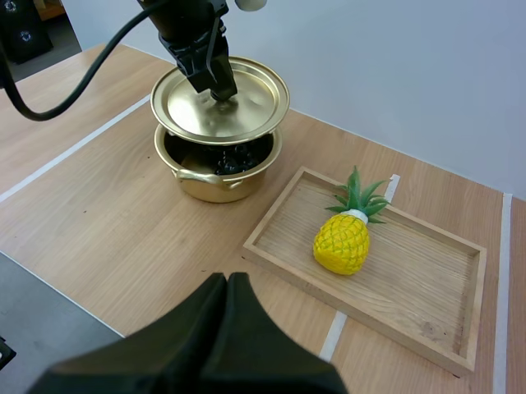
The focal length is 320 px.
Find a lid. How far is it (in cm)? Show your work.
Location: (201, 119)
Edge pixels: (156, 116), (287, 89)
Span in the image = sqrt((287 - 156)^2 + (116 - 89)^2) = 134 px
Actual span: about 16.8 cm
Depth = focal length * actual span / span in the image = 320 * 16.8 / 134 = 40.1 cm
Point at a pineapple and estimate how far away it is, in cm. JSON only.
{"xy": [340, 248], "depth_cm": 33.4}
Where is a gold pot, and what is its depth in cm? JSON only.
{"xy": [194, 174], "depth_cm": 34.3}
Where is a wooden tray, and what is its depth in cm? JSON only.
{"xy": [415, 291], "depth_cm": 36.7}
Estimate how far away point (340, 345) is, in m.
0.330
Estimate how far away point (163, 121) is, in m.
0.367
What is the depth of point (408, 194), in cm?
47.4
